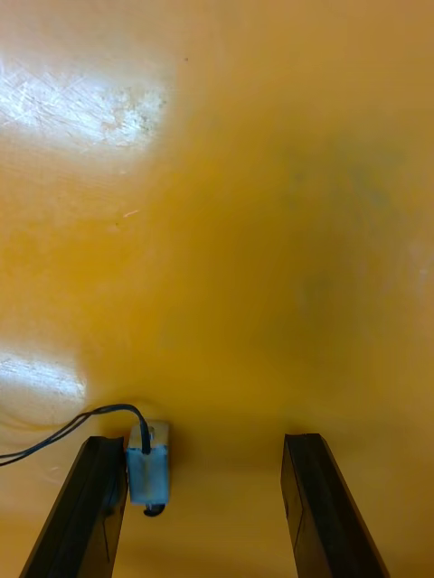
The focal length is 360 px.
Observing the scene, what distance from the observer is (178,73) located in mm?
76

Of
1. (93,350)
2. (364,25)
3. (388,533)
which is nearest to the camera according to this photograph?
(364,25)

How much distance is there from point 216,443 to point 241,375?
0.96 inches

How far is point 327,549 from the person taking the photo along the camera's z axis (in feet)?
0.219

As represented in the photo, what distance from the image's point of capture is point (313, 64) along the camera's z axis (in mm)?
76

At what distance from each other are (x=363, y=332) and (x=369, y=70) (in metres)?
0.063

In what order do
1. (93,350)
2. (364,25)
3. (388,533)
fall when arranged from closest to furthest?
(364,25)
(93,350)
(388,533)

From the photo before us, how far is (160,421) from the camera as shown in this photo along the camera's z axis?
0.102 m

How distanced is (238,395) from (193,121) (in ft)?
0.236

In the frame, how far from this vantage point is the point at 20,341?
0.094 metres

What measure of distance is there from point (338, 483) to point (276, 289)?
0.047 meters

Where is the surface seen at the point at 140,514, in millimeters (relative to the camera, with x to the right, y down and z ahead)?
(-22, 76, 113)

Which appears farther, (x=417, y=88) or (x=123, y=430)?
(x=123, y=430)

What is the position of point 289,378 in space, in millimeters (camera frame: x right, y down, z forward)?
(23, 27, 99)

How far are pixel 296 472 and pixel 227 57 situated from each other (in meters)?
0.097

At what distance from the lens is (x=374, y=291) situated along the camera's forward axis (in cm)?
9.1

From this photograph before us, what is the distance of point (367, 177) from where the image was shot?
8.3 cm

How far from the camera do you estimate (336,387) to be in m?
0.100

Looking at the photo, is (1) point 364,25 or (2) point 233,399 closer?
(1) point 364,25

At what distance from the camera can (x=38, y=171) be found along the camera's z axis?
0.268 ft

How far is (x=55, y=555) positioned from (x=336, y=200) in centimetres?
9.4

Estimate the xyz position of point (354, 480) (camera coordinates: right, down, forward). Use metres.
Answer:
(0.046, 0.063, 0.110)

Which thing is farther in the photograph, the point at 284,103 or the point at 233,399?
the point at 233,399
